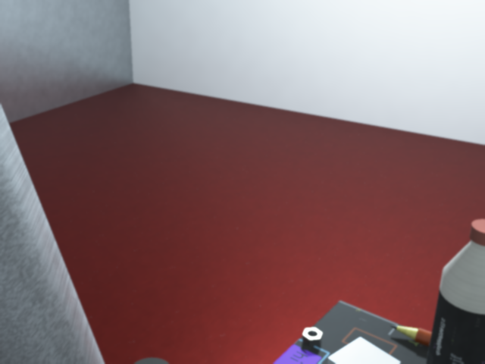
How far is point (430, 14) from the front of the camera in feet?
10.495

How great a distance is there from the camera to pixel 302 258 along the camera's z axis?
7.009ft

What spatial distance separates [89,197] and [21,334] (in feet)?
8.066

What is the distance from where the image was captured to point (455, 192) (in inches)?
105.79

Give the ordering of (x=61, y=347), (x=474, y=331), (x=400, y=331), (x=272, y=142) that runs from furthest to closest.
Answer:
(x=272, y=142)
(x=400, y=331)
(x=474, y=331)
(x=61, y=347)

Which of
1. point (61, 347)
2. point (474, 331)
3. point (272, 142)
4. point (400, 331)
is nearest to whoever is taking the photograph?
point (61, 347)

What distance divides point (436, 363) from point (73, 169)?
2459 millimetres

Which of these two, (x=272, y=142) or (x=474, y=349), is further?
(x=272, y=142)

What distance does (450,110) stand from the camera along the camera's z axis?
3.319 m

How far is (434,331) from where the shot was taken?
0.595 metres

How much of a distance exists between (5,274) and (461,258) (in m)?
0.481

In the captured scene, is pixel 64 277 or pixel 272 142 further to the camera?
pixel 272 142

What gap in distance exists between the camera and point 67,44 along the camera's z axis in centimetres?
370.9

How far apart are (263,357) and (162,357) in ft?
0.899

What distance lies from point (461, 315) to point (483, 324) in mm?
20

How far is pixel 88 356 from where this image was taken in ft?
0.651

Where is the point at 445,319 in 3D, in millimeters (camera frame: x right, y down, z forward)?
(193, 131, 573)

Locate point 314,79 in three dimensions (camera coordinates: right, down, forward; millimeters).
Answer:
(438, -622, 3651)

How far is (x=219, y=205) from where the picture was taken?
99.15 inches

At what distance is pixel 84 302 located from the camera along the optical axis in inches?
73.21

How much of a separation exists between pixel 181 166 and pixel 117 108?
3.444 feet

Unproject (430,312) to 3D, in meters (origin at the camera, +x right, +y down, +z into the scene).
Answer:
(0.576, 0.402, 1.853)
